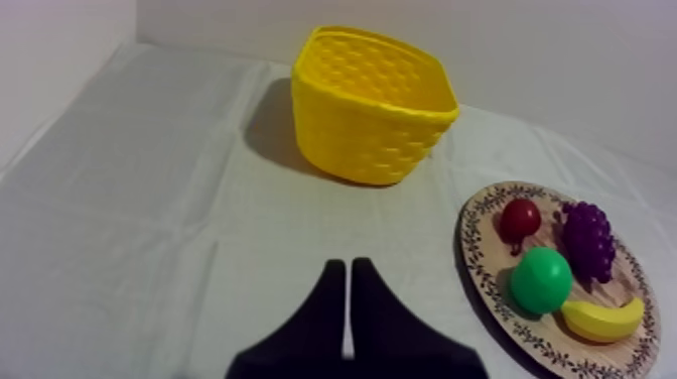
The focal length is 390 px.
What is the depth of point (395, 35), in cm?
63.4
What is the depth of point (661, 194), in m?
0.70
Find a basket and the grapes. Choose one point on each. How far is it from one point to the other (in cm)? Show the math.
Basket: pixel (371, 103), depth ≈ 37.0 cm
Grapes: pixel (588, 239), depth ≈ 40.7 cm
Offset in the image plane ≈ 31.3 cm
Depth offset = 40.7 − 37.0 = 3.7 cm
Straight-line distance = √(offset in the image plane² + depth offset²) = √(31.3² + 3.7²) = 31.5 cm
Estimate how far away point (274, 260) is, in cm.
34.8
